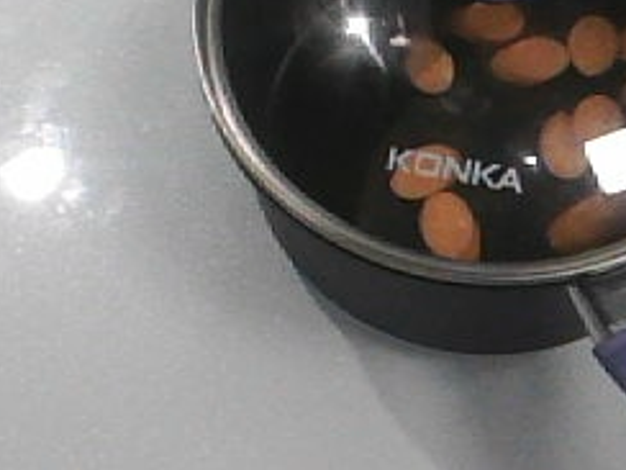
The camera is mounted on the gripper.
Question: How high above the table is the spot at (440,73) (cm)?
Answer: approximately 7.5 cm

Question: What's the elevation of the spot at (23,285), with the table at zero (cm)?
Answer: approximately 0.0 cm

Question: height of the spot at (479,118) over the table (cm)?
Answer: approximately 7.5 cm

